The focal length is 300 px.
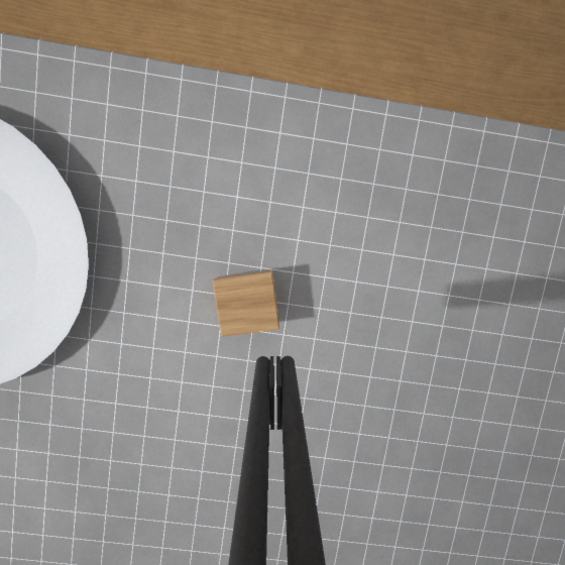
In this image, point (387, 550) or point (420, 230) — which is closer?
point (420, 230)

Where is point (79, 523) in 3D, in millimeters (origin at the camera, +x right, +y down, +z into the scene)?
(-173, 204, 254)

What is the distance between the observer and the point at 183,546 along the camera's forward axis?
259 millimetres

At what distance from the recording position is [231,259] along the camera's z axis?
23.1cm

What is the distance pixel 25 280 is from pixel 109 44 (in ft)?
3.91

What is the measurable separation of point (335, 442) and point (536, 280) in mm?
209

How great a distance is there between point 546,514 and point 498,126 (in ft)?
1.09

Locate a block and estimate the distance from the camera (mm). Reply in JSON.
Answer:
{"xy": [246, 303], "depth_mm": 211}

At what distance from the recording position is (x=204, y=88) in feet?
0.71

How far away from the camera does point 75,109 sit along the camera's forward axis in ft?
0.71

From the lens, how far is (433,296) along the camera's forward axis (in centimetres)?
23.8

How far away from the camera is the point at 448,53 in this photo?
1.04 m

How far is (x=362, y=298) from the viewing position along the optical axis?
0.24 metres

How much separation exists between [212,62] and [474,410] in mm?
1230

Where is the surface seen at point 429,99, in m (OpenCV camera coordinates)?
(0.521, -0.650, 1.058)

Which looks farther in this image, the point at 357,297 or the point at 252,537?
the point at 357,297

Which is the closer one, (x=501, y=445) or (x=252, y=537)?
(x=252, y=537)

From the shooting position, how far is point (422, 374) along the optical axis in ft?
0.81
